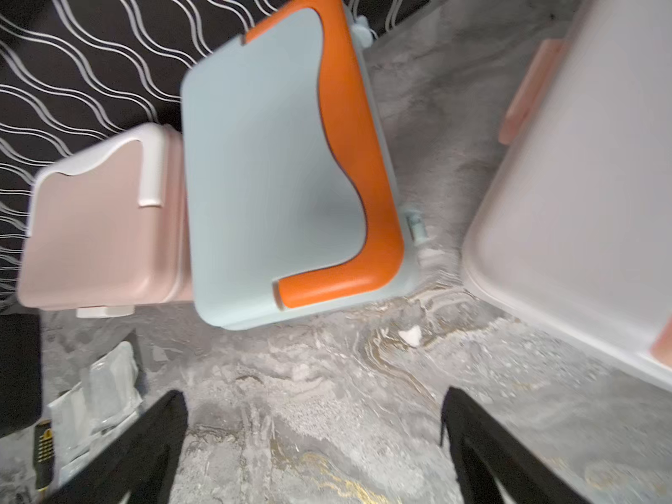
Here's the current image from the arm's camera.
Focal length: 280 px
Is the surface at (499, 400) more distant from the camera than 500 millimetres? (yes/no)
no
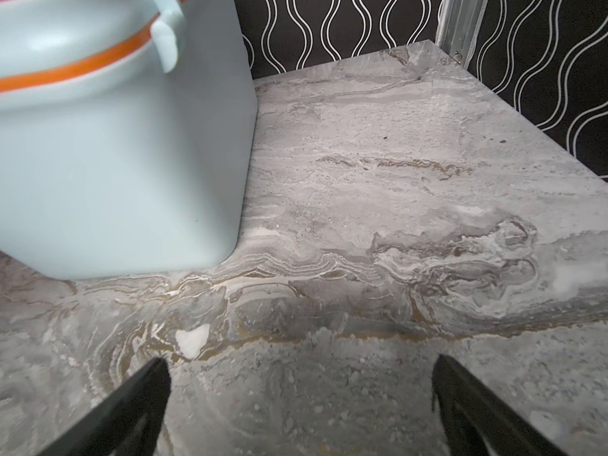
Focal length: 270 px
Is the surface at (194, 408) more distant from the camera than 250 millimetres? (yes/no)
no
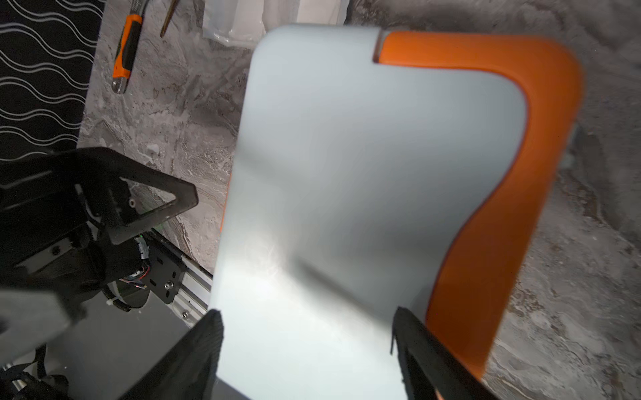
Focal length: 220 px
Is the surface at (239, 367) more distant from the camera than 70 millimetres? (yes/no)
yes
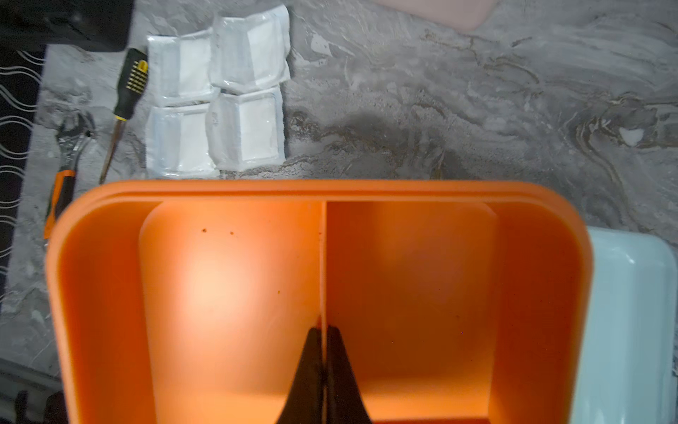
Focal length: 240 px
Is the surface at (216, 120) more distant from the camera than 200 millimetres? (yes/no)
yes
